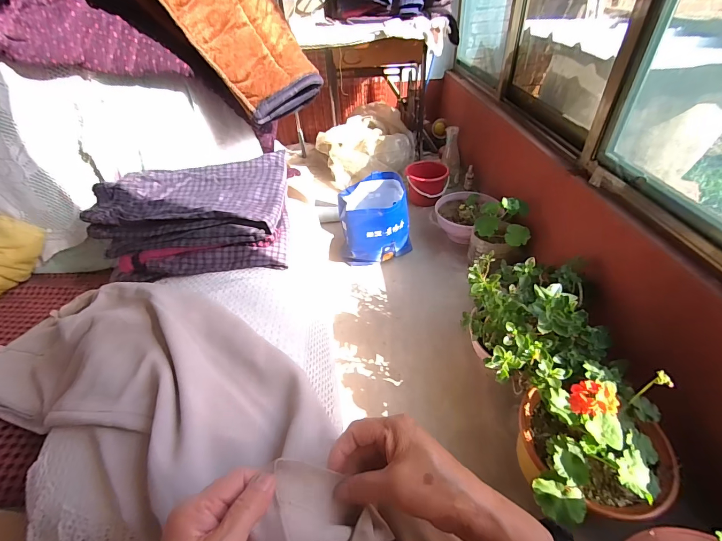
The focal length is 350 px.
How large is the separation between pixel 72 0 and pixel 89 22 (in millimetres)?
55

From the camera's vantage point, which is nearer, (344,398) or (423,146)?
(344,398)

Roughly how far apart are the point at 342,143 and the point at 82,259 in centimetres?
161.2

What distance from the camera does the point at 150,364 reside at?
0.41 meters

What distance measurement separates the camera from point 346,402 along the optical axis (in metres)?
1.01

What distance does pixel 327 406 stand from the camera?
447mm

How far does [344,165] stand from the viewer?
2071mm

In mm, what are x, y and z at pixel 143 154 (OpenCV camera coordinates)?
(-441, -235, 699)

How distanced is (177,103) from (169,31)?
0.12 m

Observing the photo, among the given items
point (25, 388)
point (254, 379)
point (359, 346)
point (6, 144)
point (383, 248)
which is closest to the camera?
point (254, 379)

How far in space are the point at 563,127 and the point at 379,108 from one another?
1.23m

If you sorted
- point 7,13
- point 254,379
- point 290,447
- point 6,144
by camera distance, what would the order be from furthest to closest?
point 6,144
point 7,13
point 254,379
point 290,447

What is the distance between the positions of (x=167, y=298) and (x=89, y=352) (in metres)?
0.12

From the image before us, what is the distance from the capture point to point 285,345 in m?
0.48

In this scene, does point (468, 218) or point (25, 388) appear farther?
point (468, 218)

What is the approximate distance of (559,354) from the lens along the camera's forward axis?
0.79 m

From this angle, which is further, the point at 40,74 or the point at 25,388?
the point at 40,74

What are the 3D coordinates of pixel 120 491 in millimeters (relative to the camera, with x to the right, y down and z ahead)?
(-231, 212, 331)

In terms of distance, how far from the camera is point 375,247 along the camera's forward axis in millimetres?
1395

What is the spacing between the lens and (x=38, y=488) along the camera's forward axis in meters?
0.37

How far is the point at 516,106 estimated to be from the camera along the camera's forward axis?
164.1 centimetres

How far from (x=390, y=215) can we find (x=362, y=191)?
0.22 meters

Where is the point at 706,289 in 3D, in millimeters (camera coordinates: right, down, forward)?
(754, 41, 755)
